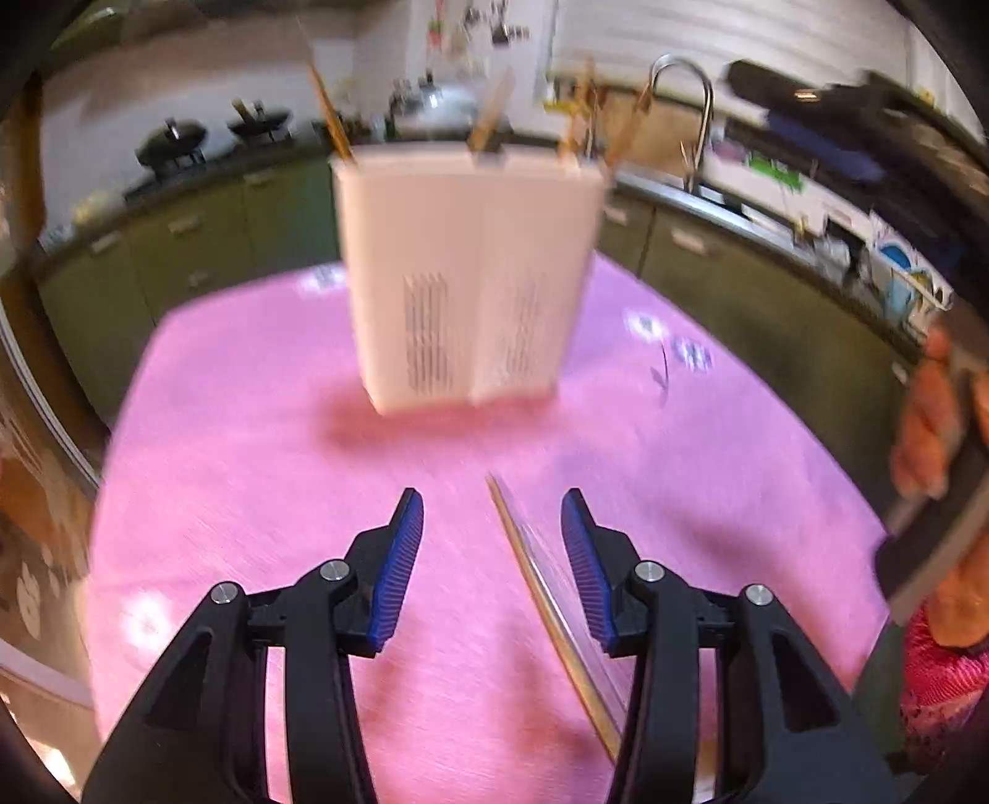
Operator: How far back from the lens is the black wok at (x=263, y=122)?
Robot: The distance between the lens and the black wok at (x=263, y=122) is 40.3in.
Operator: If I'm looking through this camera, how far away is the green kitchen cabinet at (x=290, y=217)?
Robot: The camera sees the green kitchen cabinet at (x=290, y=217) at a depth of 49.4in.
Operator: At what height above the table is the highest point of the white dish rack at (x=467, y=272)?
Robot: The top of the white dish rack at (x=467, y=272) is 6.1in above the table.
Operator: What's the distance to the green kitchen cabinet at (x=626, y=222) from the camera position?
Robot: In this image, the depth of the green kitchen cabinet at (x=626, y=222) is roughly 29.6in.
